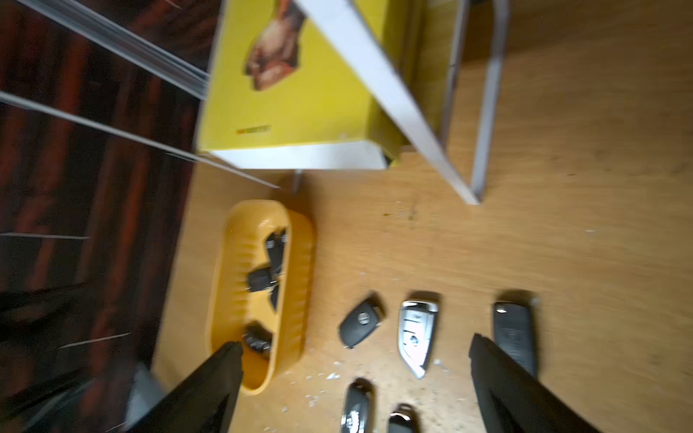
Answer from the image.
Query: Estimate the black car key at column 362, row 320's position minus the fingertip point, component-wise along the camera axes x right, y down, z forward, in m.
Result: (0.014, 0.072, 0.204)
